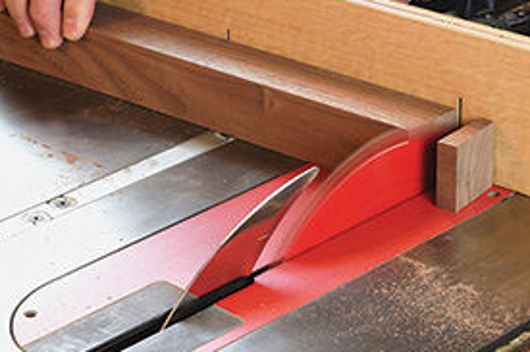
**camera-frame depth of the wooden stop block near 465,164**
I'd estimate 129.5 centimeters.

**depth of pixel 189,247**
I'd estimate 127.0 centimeters.

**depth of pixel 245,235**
I'd estimate 123.6 centimeters.

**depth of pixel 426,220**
I'd estimate 129.6 centimeters.

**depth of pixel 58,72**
I'd estimate 148.8 centimeters.

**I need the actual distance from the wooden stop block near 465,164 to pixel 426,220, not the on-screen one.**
Estimated: 4.3 centimeters.

